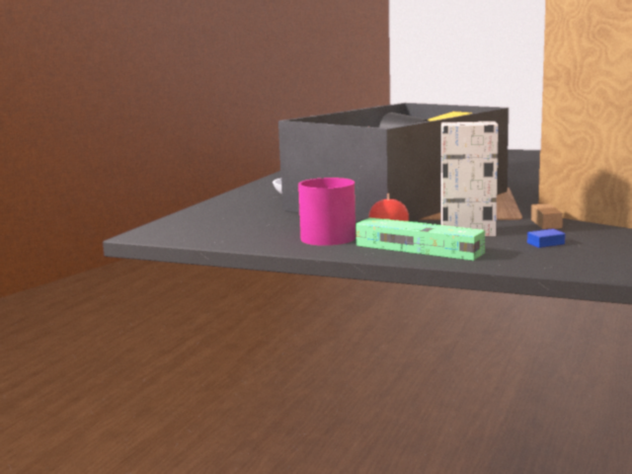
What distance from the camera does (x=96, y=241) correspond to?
15.037 feet

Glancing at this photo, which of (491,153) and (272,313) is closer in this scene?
(491,153)

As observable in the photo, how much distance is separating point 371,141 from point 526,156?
833 mm

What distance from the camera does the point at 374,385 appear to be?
298.6cm

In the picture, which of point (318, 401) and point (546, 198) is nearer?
point (546, 198)

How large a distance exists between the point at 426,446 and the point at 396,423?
17.8 centimetres

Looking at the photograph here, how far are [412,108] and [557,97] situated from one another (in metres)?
0.429

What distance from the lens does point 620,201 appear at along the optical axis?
4.485ft

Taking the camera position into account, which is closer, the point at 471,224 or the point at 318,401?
the point at 471,224

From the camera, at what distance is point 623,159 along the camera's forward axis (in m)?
1.349

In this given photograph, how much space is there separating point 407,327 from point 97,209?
6.468 feet

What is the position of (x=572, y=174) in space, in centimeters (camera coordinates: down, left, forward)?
(-10.8, -44.0, 142.0)

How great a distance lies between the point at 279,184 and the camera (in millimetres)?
1726

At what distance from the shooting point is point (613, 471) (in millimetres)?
2369

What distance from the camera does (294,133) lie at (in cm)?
151.9

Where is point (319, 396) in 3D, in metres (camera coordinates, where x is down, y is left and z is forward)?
(0.563, -0.012, 2.916)

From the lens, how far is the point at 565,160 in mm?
1424
